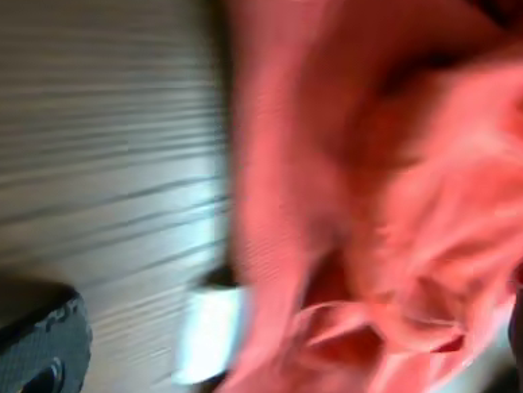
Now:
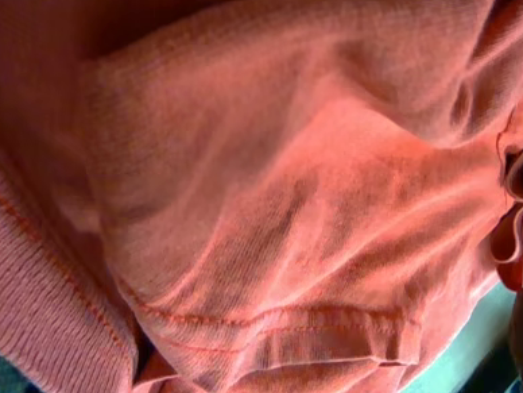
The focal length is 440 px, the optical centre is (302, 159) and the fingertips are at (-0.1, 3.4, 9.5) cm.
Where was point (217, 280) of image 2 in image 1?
[407, 227]
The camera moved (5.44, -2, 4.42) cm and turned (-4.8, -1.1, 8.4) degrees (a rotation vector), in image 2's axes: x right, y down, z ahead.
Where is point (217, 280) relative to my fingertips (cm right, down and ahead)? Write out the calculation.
In image 1: (407, 227)
Lens distortion: small
Without the rotation = (407, 227) rotated by (4.8, 1.1, -8.4) degrees = (421, 173)
Disparity in x = 421 - 217 = 204 px
Pixels from centre = 421 - 302 = 119 px
Depth = (focal length * move right - pixels from centre * move ahead) / disparity = (440 * 5.44 - 119 * 4.42) / 204 = (2393.6 - 525.98) / 204 = 1867.62 / 204 = 9.2 cm
Right of the camera = (x - centre x) * depth / focal length = (217 - 302) * 9.2 / 440 = -1.8 cm
Down from the camera = (y - centre y) * depth / focal length = (280 - 159) * 9.2 / 440 = 2.5 cm
From the fingertips = (right, down, depth) - fingertips = (-1.8, 2.5, 9.2) - (-0.1, 3.4, 9.5) = (-1.7, -0.9, -0.3) cm
Would closing now pinch that exact spot? yes
